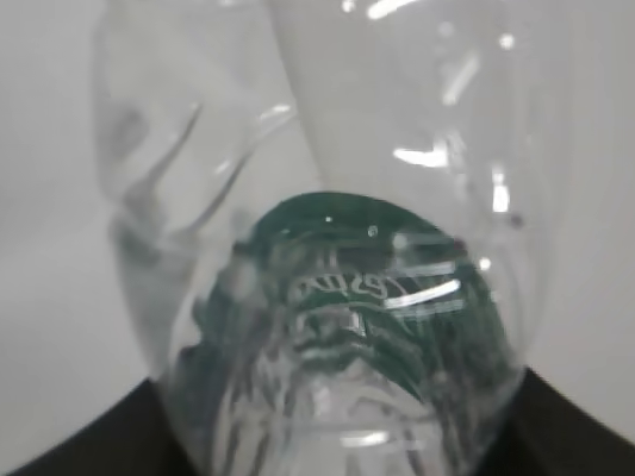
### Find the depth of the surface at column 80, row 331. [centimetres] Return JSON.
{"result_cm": 25.7}

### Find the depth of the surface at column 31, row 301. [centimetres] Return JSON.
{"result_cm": 24.1}

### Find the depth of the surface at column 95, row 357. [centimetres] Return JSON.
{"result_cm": 26.1}

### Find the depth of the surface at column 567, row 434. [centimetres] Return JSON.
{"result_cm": 7.5}

